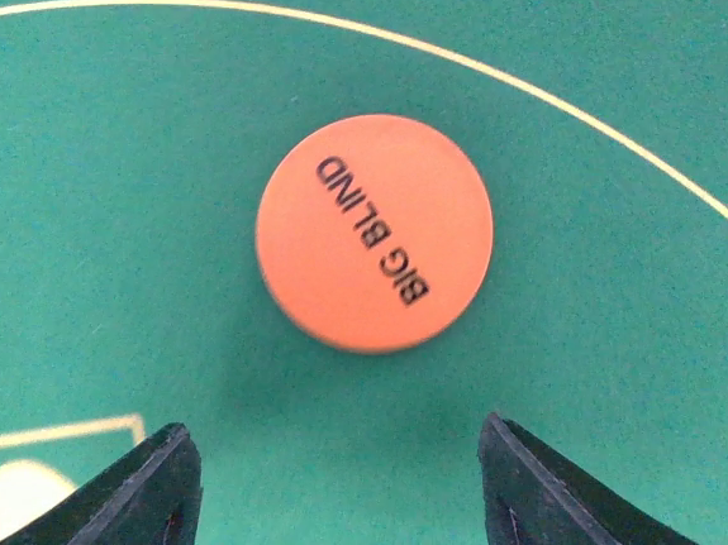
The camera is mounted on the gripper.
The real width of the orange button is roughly 4.9 centimeters.
